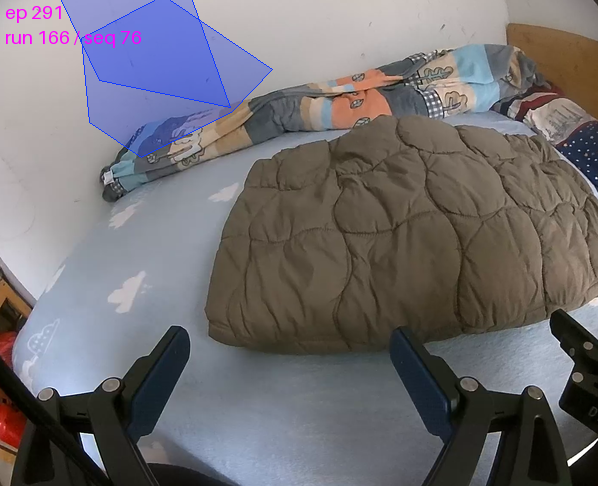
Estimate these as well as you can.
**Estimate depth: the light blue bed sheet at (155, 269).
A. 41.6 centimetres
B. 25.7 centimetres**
A

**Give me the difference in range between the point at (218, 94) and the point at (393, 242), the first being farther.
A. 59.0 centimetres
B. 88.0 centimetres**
B

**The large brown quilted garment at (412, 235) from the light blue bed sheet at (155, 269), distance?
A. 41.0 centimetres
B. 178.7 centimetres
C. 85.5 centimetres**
A

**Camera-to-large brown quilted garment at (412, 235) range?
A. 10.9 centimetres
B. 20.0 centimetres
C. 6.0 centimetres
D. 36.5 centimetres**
B

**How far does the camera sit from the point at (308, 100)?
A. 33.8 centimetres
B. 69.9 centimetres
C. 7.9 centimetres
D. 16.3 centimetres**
B

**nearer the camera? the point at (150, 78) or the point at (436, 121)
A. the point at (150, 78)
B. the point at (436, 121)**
B

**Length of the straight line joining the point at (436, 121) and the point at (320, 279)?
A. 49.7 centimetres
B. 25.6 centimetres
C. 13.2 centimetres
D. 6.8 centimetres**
B

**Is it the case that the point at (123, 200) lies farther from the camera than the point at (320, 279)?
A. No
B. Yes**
B

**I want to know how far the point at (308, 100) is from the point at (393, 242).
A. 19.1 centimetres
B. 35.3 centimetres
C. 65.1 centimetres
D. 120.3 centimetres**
C

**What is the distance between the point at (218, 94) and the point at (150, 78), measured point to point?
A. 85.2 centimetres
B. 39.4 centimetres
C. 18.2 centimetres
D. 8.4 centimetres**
B

